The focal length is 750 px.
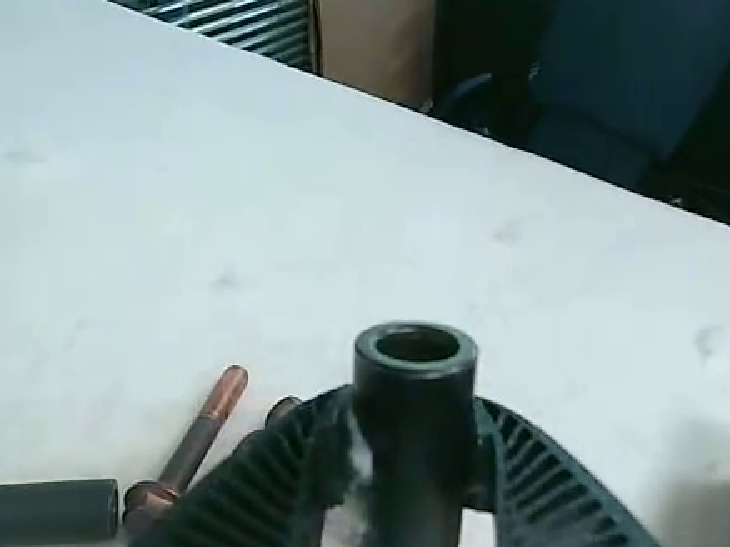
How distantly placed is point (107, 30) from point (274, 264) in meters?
0.296

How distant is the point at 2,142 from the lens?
0.417 meters

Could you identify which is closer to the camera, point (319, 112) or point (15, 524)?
point (15, 524)

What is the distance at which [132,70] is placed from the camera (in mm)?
509

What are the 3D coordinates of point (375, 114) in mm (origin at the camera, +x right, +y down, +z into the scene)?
(8, -108, 512)

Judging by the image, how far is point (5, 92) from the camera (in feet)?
1.515

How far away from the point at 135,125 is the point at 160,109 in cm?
2.8

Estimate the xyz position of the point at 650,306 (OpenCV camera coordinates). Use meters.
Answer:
(0.147, 0.017, 0.376)

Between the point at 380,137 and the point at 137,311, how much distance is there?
0.220 metres

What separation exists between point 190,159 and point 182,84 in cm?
9.8

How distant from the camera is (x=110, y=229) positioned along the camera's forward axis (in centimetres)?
36.6

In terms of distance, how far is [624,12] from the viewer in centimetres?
53.4

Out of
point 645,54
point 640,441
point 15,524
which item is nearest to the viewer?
point 15,524

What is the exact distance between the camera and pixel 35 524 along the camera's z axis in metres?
0.226

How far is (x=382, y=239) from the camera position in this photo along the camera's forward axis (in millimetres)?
392

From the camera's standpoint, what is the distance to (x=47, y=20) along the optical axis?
557 millimetres

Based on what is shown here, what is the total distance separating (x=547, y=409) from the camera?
0.307 metres

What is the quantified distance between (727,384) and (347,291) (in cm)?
18.1

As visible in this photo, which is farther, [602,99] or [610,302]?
[602,99]

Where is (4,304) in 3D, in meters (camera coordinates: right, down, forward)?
(-0.143, 0.013, 0.317)

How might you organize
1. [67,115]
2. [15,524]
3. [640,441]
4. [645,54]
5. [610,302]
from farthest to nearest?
[645,54], [67,115], [610,302], [640,441], [15,524]

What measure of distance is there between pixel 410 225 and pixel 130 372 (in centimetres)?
17.1

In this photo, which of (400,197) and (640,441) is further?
(400,197)
